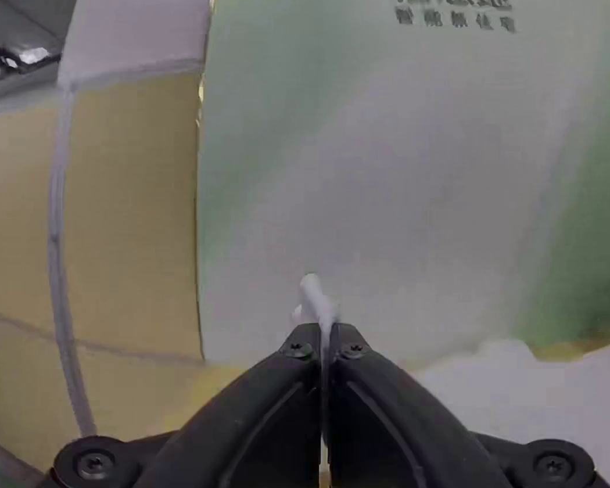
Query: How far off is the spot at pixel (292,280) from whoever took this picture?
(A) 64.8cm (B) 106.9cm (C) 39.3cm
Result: (A)
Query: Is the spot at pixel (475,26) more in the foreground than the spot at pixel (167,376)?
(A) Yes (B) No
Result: (A)
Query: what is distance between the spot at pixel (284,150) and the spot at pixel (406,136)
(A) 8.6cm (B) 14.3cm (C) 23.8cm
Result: (C)
